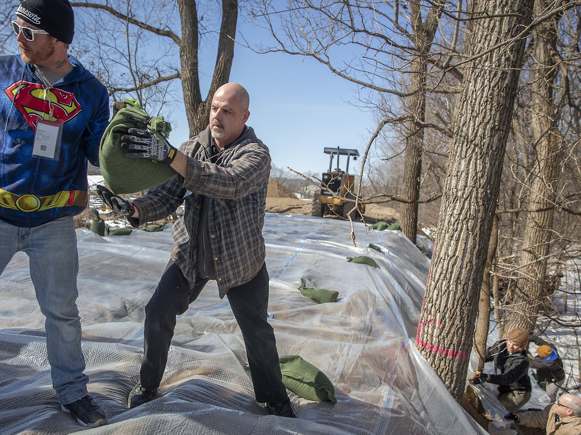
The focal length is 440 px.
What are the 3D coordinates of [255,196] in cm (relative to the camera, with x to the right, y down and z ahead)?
(-19, -11, 233)

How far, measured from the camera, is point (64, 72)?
1.96 metres

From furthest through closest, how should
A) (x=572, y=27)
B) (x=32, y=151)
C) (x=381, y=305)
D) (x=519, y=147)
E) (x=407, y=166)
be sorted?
(x=407, y=166)
(x=519, y=147)
(x=572, y=27)
(x=381, y=305)
(x=32, y=151)

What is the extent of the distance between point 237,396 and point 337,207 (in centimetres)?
1252

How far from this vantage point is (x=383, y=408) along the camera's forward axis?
268 centimetres

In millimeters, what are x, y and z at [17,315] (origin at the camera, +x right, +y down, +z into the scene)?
(-1967, 709, 3190)

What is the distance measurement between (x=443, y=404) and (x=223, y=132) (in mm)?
2150

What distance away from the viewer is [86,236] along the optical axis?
5605 mm

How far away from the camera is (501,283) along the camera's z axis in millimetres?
9176

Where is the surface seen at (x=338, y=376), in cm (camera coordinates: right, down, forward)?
(33, 108, 299)

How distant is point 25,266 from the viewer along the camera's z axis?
4.26m

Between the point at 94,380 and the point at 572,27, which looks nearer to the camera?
the point at 94,380

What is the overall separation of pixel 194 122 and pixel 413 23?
5.05 meters

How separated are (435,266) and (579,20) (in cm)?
488

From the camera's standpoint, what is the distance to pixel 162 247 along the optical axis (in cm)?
567

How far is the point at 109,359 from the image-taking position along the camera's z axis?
2.57m

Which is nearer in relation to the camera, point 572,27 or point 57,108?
point 57,108

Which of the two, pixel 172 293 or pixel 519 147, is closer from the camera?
pixel 172 293

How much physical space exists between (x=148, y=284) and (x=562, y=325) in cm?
396

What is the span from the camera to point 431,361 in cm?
332

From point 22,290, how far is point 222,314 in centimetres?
163

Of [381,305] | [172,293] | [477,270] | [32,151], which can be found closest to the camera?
[32,151]

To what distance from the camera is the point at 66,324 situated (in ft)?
6.34
